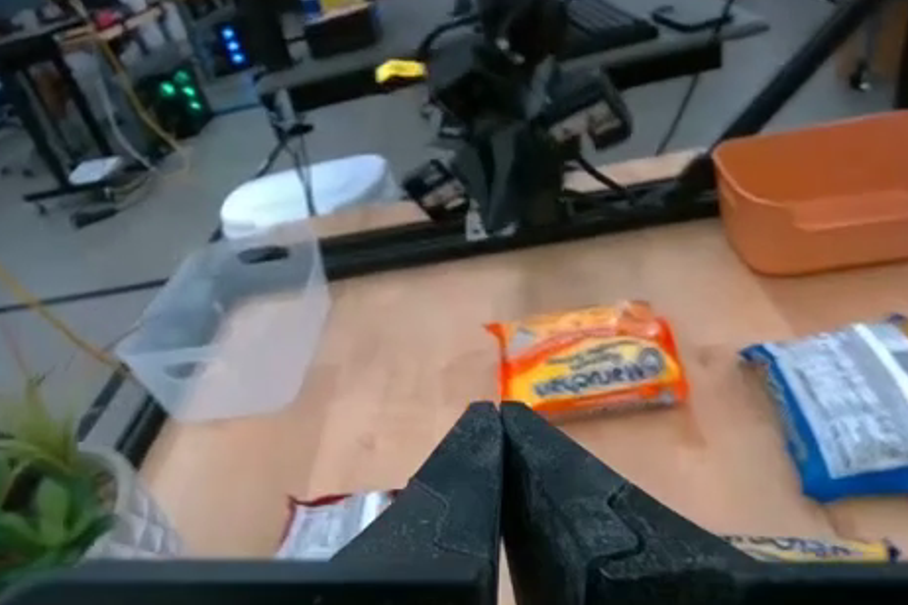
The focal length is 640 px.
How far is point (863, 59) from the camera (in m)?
2.598
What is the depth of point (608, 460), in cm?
43.1
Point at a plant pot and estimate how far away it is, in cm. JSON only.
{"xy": [144, 539], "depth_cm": 32.0}
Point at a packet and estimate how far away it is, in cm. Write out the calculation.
Location: (588, 360)
Edges: (500, 375), (674, 348)
Size in the image = sqrt((674 - 500)^2 + (375 - 348)^2) = 176 px
Physical size: about 12.8 cm
Distance from the camera = focal length * physical size / size in the image = 640 * 12.8 / 176 = 46.5 cm
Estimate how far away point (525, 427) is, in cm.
9.5
